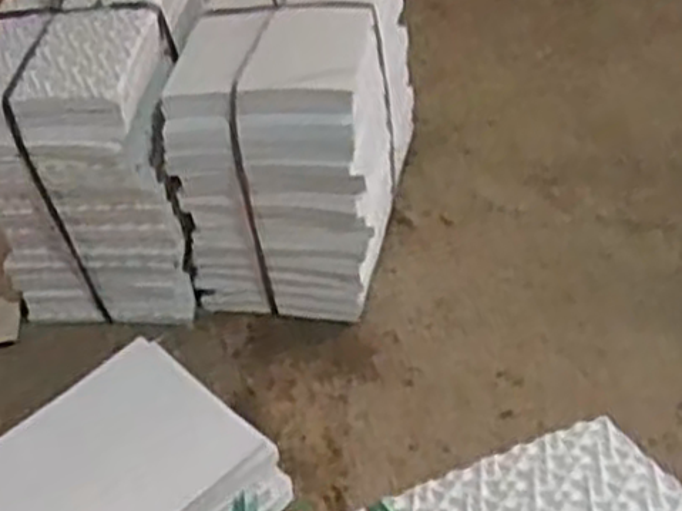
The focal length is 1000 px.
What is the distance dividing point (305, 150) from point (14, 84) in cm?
23.1

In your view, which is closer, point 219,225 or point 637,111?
point 219,225

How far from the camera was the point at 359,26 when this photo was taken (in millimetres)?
805

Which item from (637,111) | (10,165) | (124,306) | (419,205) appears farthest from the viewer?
(637,111)

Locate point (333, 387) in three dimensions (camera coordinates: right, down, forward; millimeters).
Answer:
(-6, 108, 823)

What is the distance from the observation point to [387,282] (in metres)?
0.910

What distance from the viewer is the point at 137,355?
0.737 metres

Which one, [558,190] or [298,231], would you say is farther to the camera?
[558,190]

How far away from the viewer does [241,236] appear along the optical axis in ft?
2.734

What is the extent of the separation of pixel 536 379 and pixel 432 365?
0.083 meters

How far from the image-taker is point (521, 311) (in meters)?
0.875

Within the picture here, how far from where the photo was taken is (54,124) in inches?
29.74

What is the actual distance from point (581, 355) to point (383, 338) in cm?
16.2

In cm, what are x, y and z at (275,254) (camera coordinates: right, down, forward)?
(-5.5, -0.1, 83.8)

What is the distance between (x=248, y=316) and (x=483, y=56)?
0.499 m

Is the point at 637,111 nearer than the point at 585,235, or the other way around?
the point at 585,235

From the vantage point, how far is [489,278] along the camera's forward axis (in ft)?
2.990

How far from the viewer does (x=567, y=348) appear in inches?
33.02

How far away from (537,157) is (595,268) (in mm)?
189

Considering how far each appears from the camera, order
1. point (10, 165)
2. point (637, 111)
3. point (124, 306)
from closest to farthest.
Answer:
point (10, 165) → point (124, 306) → point (637, 111)

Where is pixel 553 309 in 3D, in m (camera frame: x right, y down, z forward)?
(0.181, 0.046, 0.871)

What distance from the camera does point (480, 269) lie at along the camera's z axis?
3.023 feet

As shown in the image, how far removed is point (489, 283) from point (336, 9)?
279 mm
